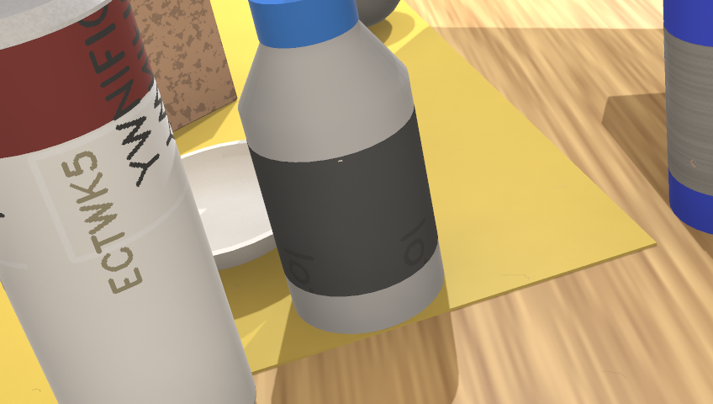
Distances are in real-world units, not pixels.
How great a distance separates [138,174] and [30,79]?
0.112ft

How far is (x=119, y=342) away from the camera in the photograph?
0.767ft

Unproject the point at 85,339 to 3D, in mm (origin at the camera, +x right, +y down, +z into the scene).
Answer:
(-66, 34, 233)

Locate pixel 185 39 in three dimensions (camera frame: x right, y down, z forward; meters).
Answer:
(-0.081, -0.077, 0.451)

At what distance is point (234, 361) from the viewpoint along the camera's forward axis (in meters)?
0.263

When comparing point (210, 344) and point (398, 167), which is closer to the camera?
point (210, 344)

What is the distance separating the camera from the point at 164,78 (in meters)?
0.450

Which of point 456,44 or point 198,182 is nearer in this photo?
point 198,182

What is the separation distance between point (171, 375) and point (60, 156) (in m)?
0.067

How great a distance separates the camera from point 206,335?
0.249 meters

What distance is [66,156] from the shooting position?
0.685 feet

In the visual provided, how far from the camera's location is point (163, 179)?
229mm

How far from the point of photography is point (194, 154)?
0.391 meters

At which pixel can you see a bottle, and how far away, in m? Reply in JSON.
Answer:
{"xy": [340, 167], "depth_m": 0.270}

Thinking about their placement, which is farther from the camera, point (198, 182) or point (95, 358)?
point (198, 182)

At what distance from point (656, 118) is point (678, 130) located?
0.272ft

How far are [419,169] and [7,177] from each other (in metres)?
0.125

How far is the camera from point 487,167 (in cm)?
37.5
